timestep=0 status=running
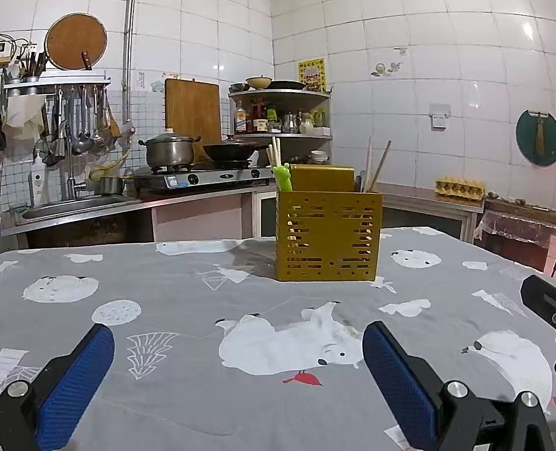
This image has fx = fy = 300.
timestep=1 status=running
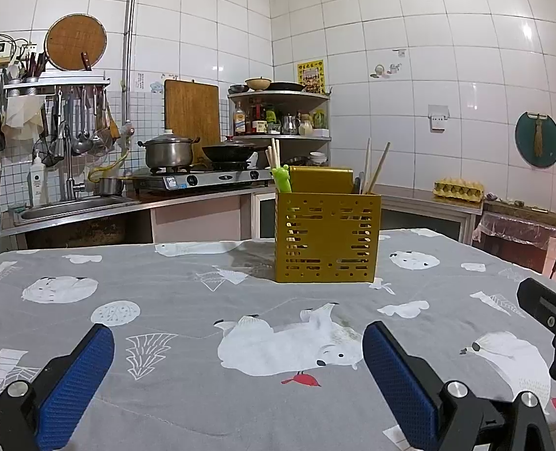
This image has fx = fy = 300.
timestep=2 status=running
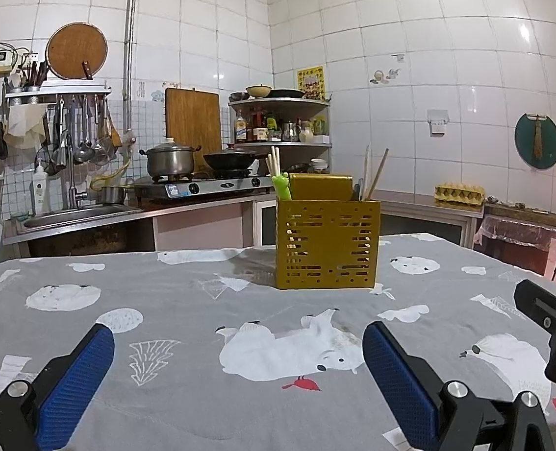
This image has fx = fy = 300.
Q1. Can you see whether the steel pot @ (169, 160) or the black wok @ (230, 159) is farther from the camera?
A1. the black wok

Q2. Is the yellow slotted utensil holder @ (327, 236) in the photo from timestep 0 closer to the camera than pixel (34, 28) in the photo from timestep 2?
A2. yes

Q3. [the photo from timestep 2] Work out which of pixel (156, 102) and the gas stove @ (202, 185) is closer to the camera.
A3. the gas stove @ (202, 185)

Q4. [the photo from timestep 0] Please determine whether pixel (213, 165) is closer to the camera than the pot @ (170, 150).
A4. no

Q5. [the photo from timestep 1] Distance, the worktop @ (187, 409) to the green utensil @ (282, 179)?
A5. 1.0 feet

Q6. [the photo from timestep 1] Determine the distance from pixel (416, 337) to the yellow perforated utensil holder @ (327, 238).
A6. 0.6 feet

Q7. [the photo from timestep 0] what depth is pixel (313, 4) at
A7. 6.7 feet

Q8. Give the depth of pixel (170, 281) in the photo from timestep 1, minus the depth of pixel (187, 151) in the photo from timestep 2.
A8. -3.4 feet

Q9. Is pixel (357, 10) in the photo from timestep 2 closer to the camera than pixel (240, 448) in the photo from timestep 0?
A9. no

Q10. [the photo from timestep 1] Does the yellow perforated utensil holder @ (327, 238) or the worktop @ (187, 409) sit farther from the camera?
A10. the yellow perforated utensil holder

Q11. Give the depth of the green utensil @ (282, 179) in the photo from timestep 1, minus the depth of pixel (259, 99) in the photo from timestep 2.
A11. -5.3 feet

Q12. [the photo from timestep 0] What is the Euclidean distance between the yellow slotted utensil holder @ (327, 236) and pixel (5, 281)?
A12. 1.7 feet

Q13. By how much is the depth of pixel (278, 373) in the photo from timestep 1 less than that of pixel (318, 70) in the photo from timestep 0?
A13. 6.3 feet

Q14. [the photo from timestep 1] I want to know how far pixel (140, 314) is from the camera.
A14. 1.0 feet

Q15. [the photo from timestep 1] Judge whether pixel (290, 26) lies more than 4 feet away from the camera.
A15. yes

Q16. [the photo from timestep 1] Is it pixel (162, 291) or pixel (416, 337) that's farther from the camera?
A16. pixel (162, 291)

